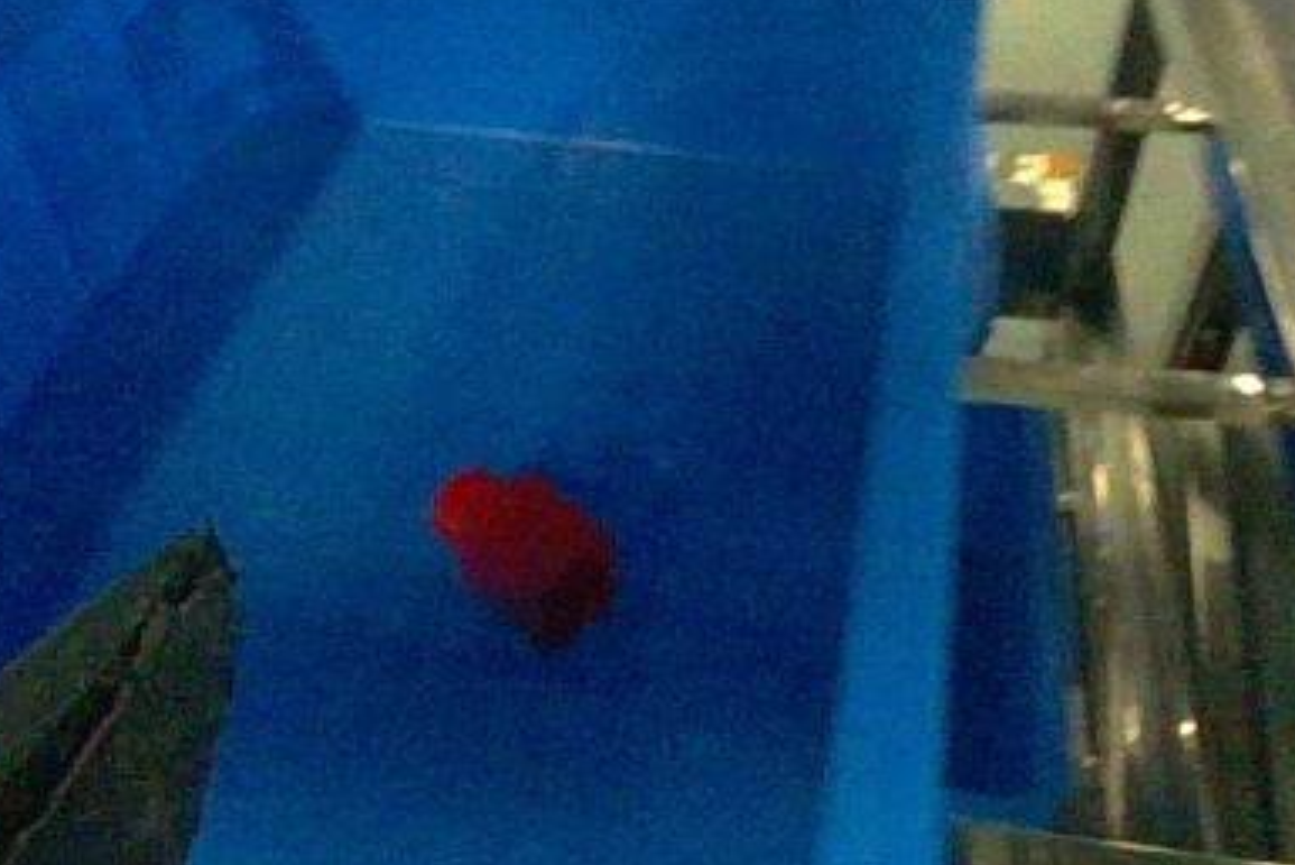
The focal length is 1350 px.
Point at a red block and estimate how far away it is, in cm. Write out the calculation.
Position in the image: (523, 546)
Edges: (457, 476), (597, 616)
Apparent span = √((597 - 457)² + (616 - 476)²) = 198 px
Physical span ≈ 6.0 cm
Distance from the camera = focal length × physical span / apparent span = 1350 × 6.0 / 198 = 40.9 cm
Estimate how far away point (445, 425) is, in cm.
47.6
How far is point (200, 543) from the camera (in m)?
0.104
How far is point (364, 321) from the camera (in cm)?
51.5
